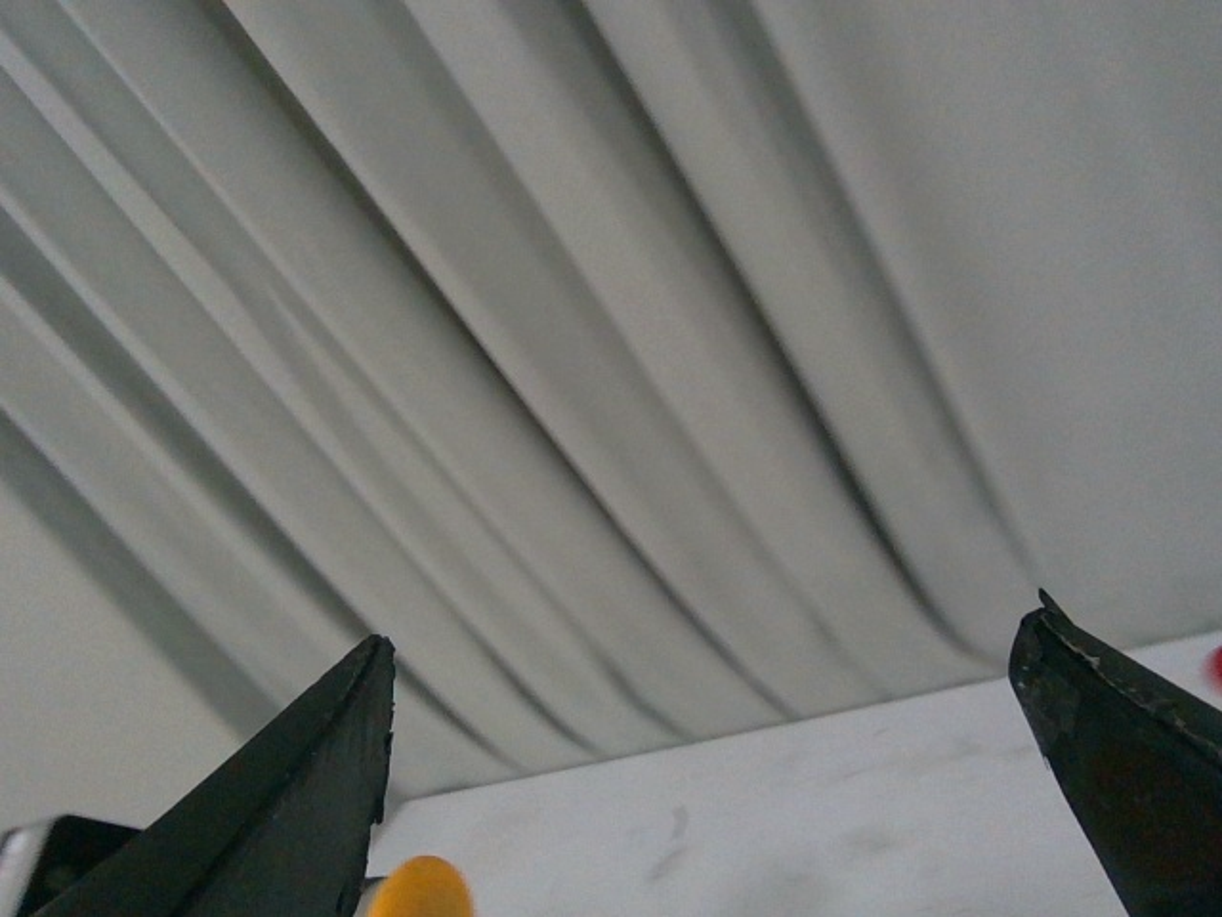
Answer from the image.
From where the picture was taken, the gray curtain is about 46.3 cm away.
